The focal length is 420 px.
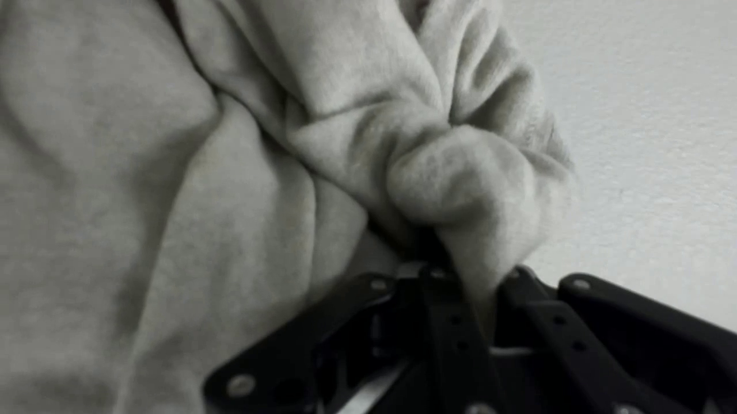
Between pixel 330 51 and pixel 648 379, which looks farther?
pixel 330 51

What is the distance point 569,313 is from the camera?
10.0 centimetres

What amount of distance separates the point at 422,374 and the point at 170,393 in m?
0.071

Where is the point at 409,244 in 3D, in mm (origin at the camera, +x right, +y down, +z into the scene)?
(14, 13, 152)

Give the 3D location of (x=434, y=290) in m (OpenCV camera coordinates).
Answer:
(0.018, 0.023, 0.118)

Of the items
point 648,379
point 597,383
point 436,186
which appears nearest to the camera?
point 597,383

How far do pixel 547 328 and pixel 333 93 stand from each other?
0.101 m

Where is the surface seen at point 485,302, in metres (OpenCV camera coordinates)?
(0.033, 0.027, 0.122)

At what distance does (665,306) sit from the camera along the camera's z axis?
0.362 feet

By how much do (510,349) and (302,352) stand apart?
1.87 inches

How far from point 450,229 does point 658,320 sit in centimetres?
5.8

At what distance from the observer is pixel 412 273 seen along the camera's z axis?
140mm

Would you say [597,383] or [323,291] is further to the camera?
[323,291]

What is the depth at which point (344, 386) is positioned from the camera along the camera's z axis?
108mm

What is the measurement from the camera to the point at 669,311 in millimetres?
108

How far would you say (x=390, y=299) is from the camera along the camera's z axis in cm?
11.7

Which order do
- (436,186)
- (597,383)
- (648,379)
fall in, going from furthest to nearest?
(436,186) > (648,379) > (597,383)

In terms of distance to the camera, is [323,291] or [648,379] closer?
[648,379]

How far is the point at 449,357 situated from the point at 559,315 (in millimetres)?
32

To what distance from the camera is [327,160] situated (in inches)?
5.75

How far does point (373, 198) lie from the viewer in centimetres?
14.6

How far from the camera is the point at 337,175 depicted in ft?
0.482

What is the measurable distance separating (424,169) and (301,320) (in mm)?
58
